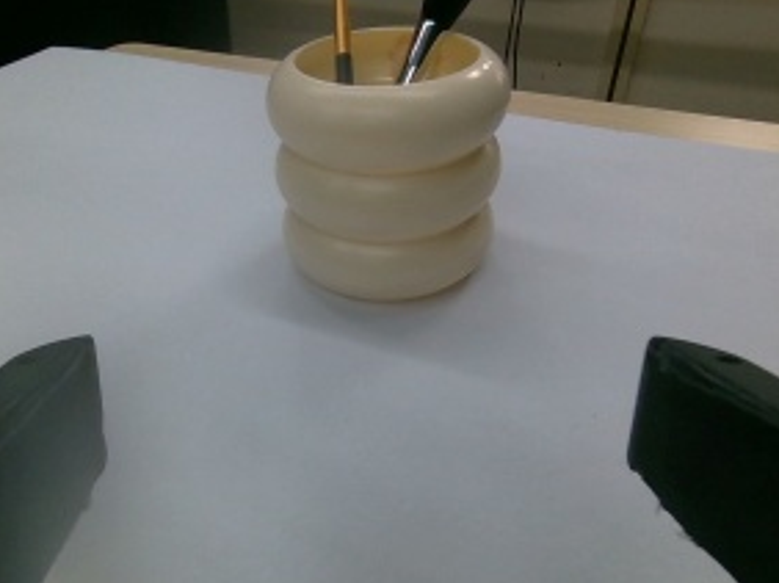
Prompt: Is the cream ribbed holder at [390, 158] skinnier than 4 cm?
A: No
B: Yes
Response: A

Prompt: The spot occupied by the cream ribbed holder at [390, 158] is where the makeup brush at [429, 26] needs to end up; what move in the camera's left/right, up/down and forward/back directions gets it there?
A: left 2 cm / up 7 cm / back 4 cm
B: right 2 cm / down 7 cm / back 4 cm
C: left 2 cm / down 7 cm / back 4 cm
D: right 2 cm / up 7 cm / back 4 cm
Response: C

Prompt: In the camera's frame, what displacement brings the cream ribbed holder at [390, 158] to where the thin pencil-like stick at [346, 67] is? Give left/right, up/down and forward/back.
A: left 1 cm / down 5 cm / forward 4 cm
B: left 1 cm / up 5 cm / forward 4 cm
Response: B

